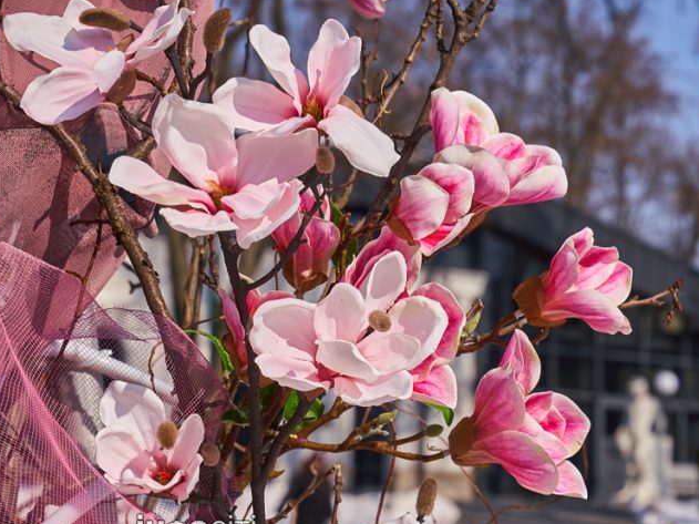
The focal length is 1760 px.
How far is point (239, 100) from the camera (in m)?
1.05
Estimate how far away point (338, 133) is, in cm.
101.5
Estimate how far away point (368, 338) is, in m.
1.04
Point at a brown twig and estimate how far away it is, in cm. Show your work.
Position in the image: (367, 447)
Opposite edges: (287, 441), (446, 456)
Apparent size = √((446 - 287)² + (456 - 441)²) = 160 px
Physical size ≈ 10.5 cm
Distance = focal length · physical size / apparent size = 1760 · 10.5 / 160 = 115.5 cm
